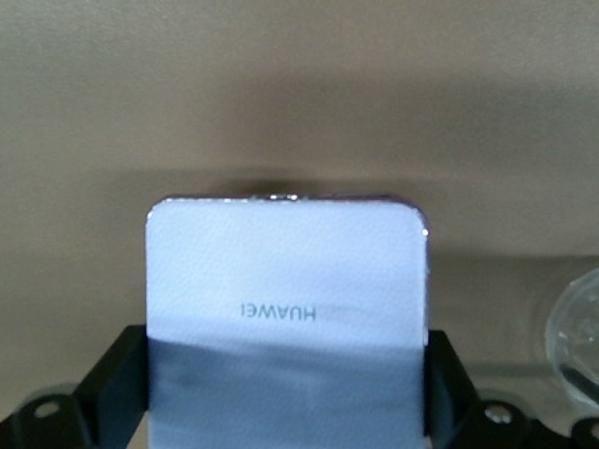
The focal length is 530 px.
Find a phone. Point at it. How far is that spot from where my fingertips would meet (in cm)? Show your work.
Where the fingertips would meet: pixel (291, 348), depth ≈ 16.4 cm
Phone: pixel (287, 300), depth ≈ 13.7 cm
Forward = object depth - fingertip depth = 13.7 - 16.4 = -2.7 cm
Right of the fingertips ≈ 0.1 cm
Down from the fingertips ≈ -2.2 cm
Straight-line distance = sqrt(forward^2 + right^2 + down^2) = sqrt((-2.7)^2 + 0.1^2 + (-2.2)^2) = 3.5 cm
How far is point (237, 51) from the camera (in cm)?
17.5
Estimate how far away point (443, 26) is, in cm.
17.8
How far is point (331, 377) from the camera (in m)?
0.135
